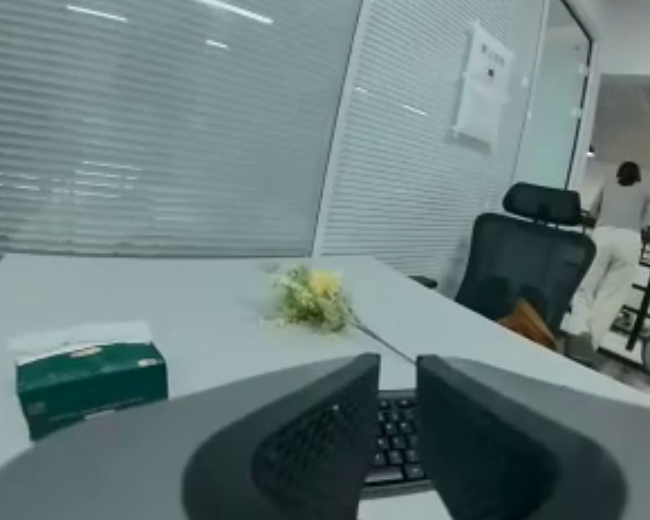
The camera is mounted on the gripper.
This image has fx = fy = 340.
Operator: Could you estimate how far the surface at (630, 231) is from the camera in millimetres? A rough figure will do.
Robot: 1586
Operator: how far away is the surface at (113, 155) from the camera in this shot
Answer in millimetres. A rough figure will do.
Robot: 679
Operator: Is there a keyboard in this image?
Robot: Yes.
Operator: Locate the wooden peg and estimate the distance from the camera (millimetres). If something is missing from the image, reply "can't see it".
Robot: can't see it
